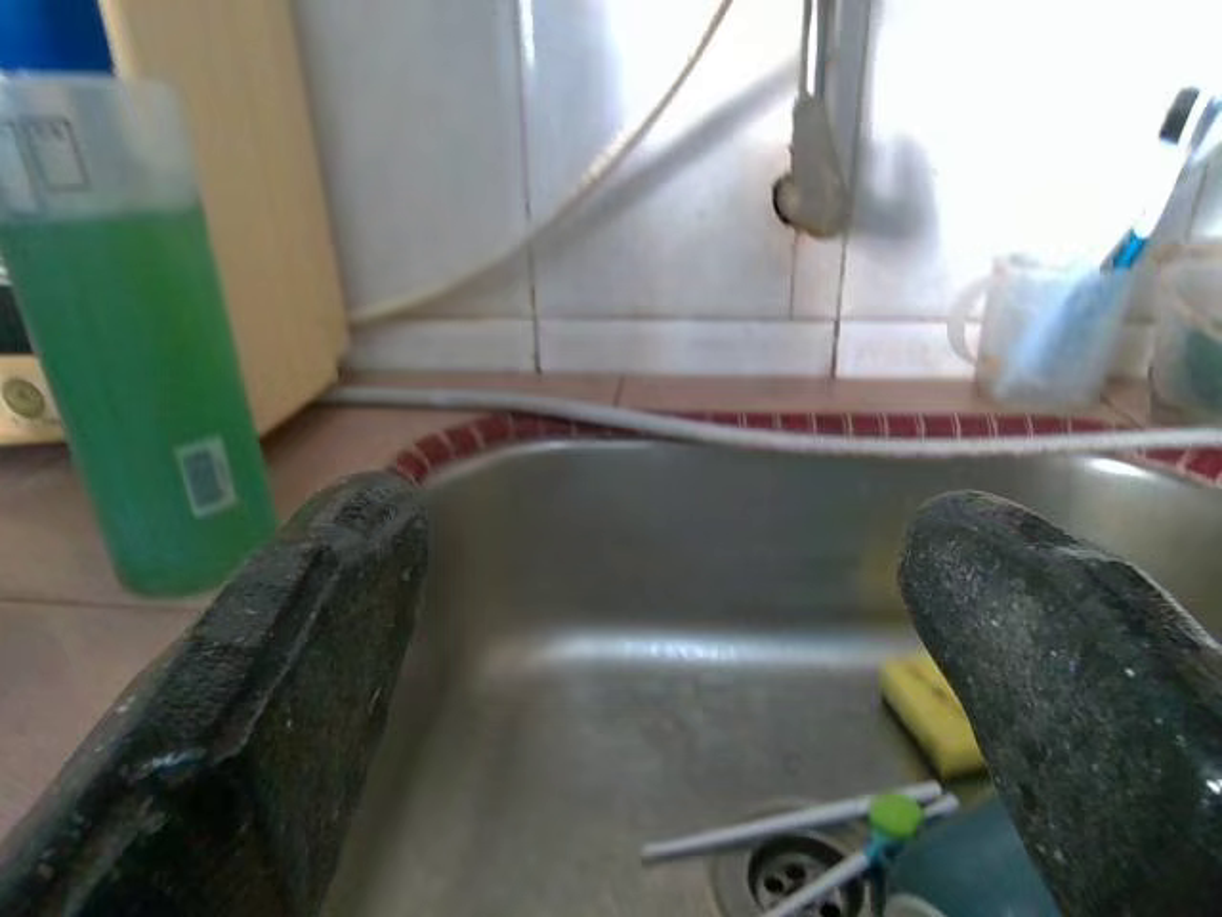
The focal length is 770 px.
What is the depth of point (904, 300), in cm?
46.9
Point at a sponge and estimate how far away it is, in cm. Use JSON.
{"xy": [919, 692], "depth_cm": 41.5}
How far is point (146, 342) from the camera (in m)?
0.251
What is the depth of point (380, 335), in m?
0.503
